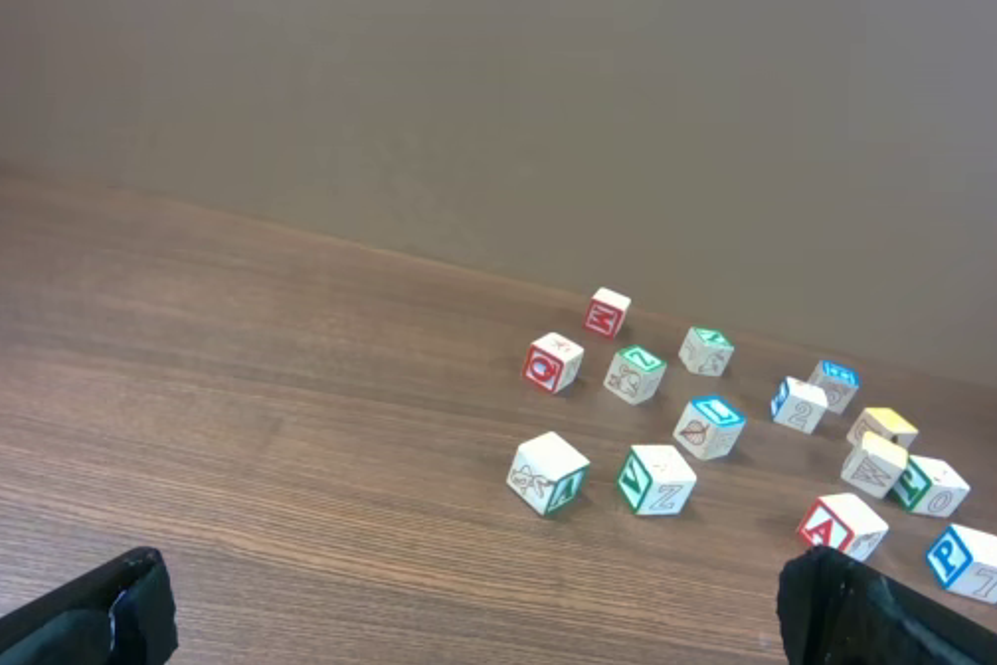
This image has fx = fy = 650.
> Scanning this image left to right, as in English, would you reach the cream oval-marked cube at (976, 569) before or after the centre?
A) after
B) before
A) after
> To centre the cream oval-marked cube at (976, 569) in the shot, which way should the camera pan, left or right?
A) left
B) right
B) right
> Scanning the image from left to right, would you reach the red-lettered cube at (554, 355) after or before the gripper?
A) before
B) after
B) after
> Suppose the gripper picks items starting from the bottom of the frame and working up. Which of the red-lettered cube at (554, 355) or the cream oval-marked cube at (976, 569) does it pick first?
A) the cream oval-marked cube
B) the red-lettered cube
A) the cream oval-marked cube
